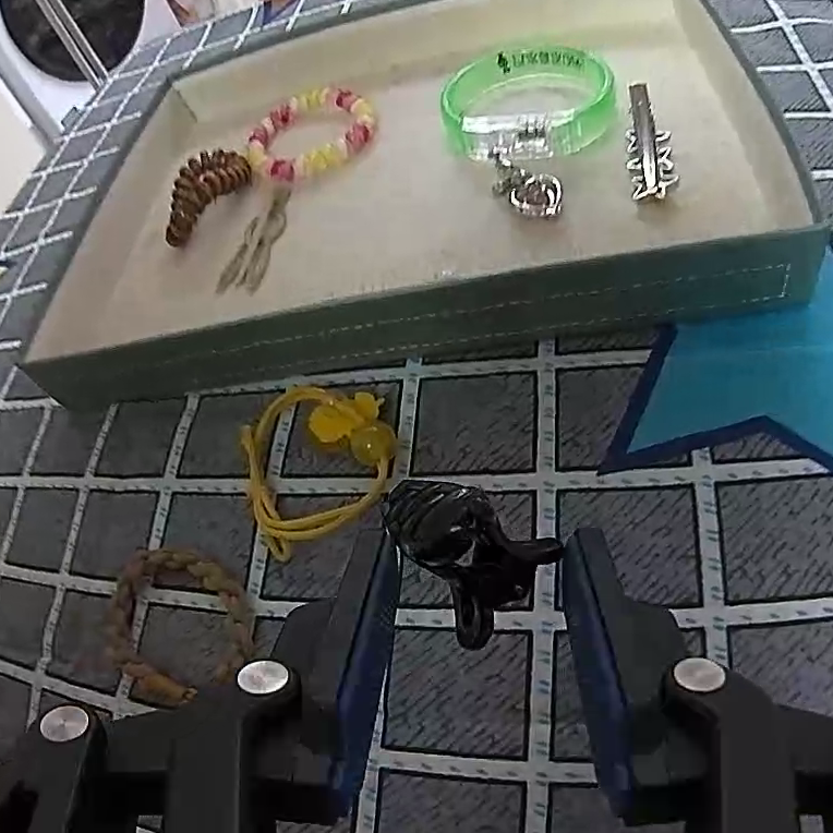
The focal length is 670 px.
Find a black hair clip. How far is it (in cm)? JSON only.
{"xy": [457, 533], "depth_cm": 12.6}
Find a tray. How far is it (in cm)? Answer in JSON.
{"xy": [430, 321], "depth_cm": 20.0}
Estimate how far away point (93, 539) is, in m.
0.211
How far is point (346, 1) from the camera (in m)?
0.409
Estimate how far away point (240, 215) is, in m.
0.284
